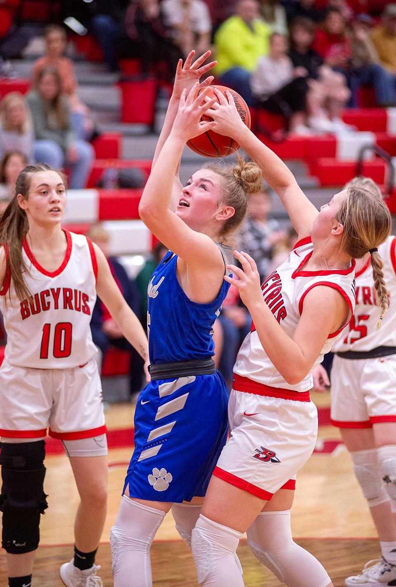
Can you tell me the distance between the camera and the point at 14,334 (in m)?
6.54

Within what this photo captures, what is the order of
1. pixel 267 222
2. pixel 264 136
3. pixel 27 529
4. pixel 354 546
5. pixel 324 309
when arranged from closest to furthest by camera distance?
pixel 324 309
pixel 27 529
pixel 354 546
pixel 267 222
pixel 264 136

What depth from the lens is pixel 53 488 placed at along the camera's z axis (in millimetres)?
9836

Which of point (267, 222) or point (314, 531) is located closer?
point (314, 531)

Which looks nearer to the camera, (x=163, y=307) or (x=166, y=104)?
(x=163, y=307)

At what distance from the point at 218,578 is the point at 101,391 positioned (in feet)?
6.80

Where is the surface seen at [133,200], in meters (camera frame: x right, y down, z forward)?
(-0.64, -0.93, 15.77)

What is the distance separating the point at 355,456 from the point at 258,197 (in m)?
7.50

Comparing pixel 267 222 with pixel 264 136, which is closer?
pixel 267 222

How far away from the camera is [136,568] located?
198 inches

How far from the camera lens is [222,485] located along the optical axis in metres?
5.04

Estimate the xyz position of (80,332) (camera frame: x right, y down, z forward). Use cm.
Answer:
(-49, 16, 661)

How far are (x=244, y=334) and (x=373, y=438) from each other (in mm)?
7223

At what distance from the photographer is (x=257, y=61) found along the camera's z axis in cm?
2081

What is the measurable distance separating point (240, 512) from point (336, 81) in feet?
55.7

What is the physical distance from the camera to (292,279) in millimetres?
5461

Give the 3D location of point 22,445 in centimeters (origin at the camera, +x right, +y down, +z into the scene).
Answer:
(-71, 62, 641)

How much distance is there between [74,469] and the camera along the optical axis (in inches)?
262

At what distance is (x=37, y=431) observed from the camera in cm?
646

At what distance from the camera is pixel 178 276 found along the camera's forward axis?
5336 millimetres

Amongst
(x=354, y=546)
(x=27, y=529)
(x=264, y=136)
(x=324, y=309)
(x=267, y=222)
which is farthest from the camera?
(x=264, y=136)

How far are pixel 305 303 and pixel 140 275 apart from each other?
9043mm

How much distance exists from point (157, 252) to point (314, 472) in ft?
11.6
